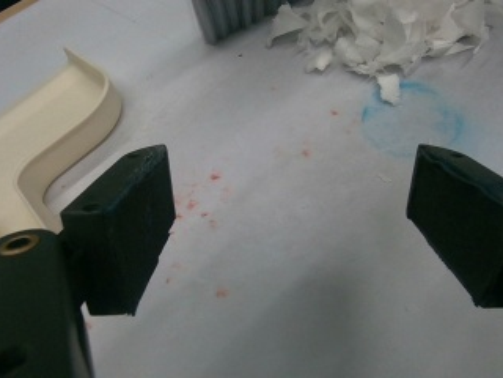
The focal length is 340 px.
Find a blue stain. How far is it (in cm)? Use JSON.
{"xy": [422, 122], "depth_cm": 16.1}
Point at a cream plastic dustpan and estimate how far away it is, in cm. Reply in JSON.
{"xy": [2, 167], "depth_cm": 20.5}
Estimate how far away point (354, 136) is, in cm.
16.5
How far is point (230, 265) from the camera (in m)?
0.140
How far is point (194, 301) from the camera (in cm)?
13.4
